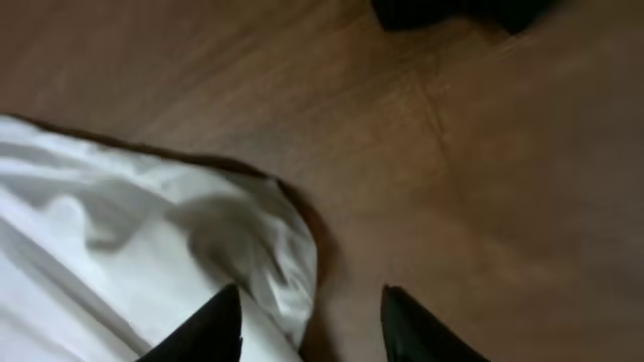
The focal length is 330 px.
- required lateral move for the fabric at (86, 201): left
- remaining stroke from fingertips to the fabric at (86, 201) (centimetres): 11
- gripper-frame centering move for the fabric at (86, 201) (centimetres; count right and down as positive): -15, 3
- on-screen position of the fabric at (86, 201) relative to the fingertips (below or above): above
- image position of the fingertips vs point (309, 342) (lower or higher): higher
